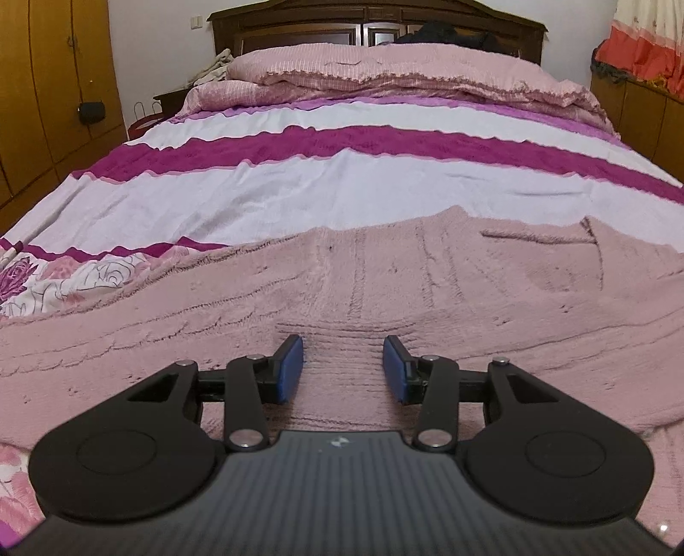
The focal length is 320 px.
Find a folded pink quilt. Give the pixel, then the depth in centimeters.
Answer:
(406,72), 83.3 centimeters

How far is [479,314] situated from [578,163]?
497mm

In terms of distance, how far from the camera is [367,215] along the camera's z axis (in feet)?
0.911

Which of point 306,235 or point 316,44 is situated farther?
point 316,44

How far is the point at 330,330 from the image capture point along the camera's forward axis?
0.173 m

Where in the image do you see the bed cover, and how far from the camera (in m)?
(342,188), 0.322 m

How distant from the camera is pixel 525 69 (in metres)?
1.052

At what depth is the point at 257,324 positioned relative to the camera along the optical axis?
0.180m

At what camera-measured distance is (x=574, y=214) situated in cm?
27.9

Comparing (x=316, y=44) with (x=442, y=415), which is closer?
(x=442, y=415)

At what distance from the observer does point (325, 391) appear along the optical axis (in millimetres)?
145

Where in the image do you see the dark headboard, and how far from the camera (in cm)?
[376, 25], 145.9 cm

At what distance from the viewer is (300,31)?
1.490 metres

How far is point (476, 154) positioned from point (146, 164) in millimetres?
545

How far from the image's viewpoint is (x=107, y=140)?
1.749 meters

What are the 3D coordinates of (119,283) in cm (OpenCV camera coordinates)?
(-18.0, 1.3, 21.4)

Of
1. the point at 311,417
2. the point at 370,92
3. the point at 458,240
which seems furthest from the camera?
the point at 370,92

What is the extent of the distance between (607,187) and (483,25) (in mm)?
1751

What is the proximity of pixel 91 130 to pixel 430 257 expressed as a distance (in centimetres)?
245.0

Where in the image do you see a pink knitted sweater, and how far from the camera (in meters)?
(427,291), 0.196 meters

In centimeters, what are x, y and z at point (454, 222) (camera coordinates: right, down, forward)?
(9.3, -3.7, 25.2)
